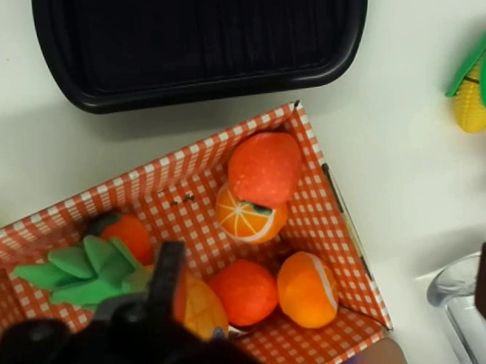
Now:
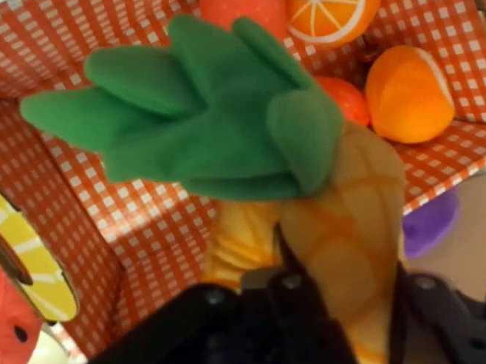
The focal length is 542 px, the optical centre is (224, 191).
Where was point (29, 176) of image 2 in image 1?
hidden
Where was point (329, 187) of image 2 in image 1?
out of view
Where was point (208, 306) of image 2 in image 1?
on the gripper
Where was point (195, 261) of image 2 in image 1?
out of view
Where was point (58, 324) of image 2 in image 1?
out of view
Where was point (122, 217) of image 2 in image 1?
out of view
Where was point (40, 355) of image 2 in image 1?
out of view
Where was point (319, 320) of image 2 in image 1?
on the gripper
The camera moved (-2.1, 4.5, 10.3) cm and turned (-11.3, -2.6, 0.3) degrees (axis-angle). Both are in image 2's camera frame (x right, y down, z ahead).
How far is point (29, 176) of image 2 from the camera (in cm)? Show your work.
Same point in image 1: hidden, so can't triangulate
Depth by eye ≈ 30.0 cm
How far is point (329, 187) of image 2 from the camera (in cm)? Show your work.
Same point in image 1: out of view, so can't triangulate
Depth by eye ≈ 14.8 cm
